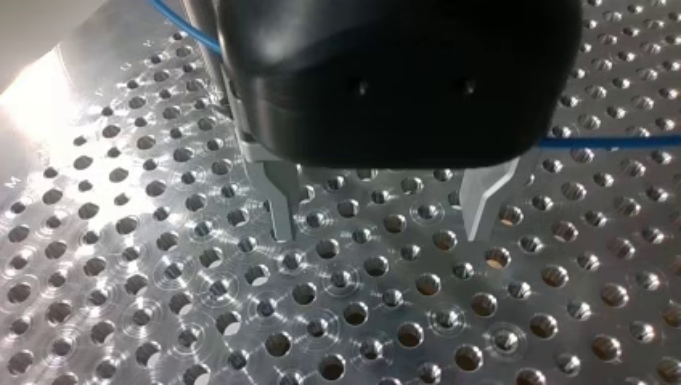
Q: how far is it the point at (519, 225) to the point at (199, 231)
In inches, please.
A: approximately 4.9 in
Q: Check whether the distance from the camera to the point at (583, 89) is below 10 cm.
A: no
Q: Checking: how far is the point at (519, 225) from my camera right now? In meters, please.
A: approximately 0.187 m
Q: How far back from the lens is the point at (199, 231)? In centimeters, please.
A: approximately 19.6 cm
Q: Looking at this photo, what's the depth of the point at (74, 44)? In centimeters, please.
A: approximately 26.9 cm
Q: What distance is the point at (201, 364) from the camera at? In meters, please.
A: approximately 0.165 m
